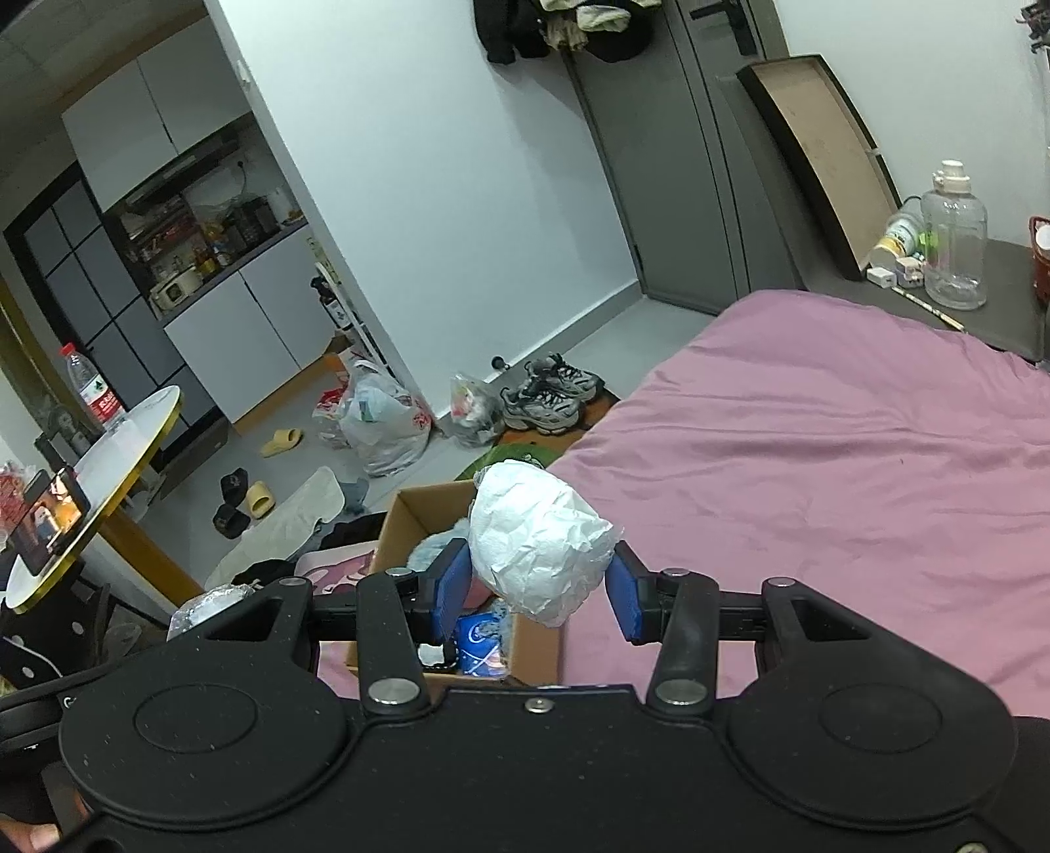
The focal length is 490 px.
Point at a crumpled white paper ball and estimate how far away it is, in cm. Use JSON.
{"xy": [539, 545], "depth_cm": 12.0}
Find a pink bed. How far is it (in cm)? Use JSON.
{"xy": [821, 473], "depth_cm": 42.0}
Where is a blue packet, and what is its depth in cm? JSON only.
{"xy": [480, 647], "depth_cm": 39.7}
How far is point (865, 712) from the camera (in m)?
0.044
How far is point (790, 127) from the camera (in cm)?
59.4
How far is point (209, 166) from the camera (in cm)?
190.2
